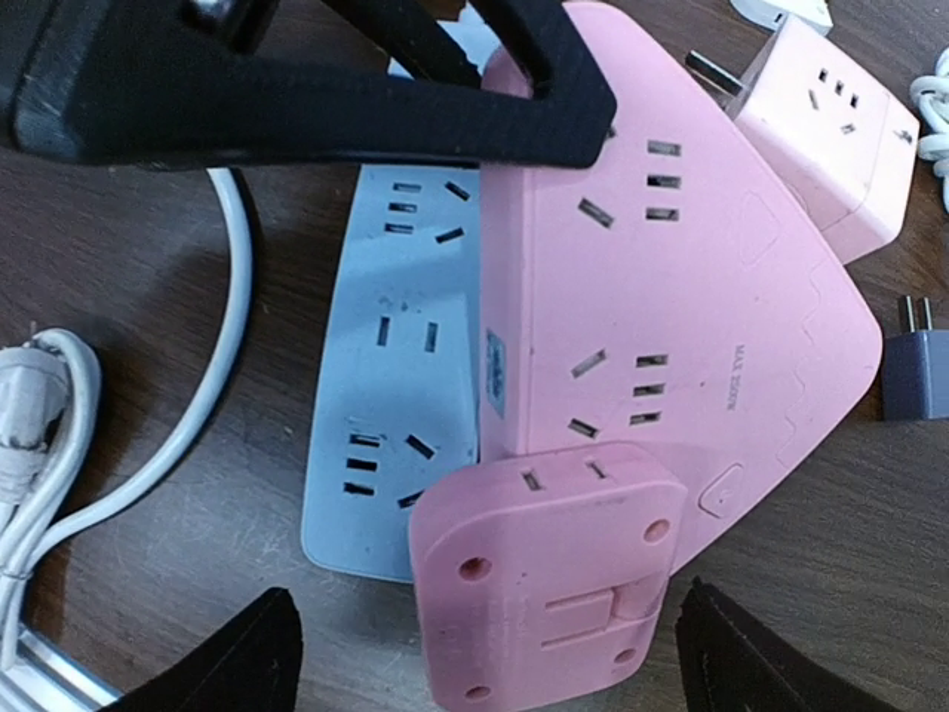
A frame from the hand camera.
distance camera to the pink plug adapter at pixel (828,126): 11 centimetres.
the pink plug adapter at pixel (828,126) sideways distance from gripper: 10 centimetres to the right.
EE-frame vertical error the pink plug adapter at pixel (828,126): 10 centimetres up.
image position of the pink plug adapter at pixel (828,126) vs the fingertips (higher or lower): Higher.
